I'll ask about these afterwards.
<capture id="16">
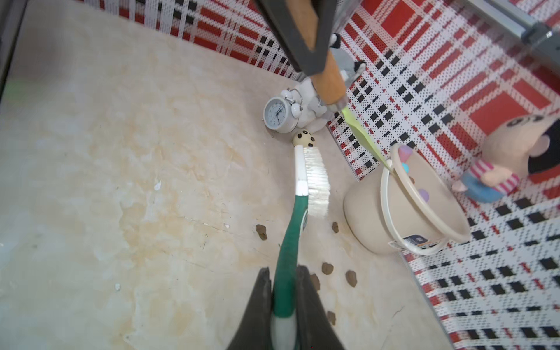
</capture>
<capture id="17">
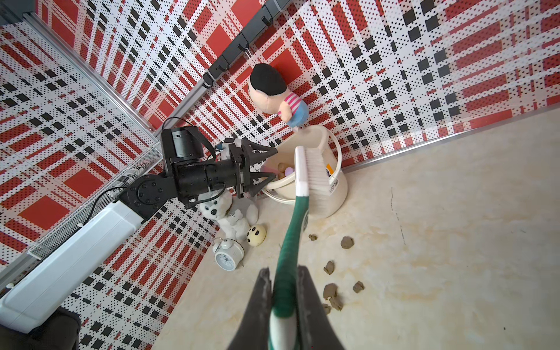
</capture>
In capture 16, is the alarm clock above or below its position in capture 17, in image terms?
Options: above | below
above
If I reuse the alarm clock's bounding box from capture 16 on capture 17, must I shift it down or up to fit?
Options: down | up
down
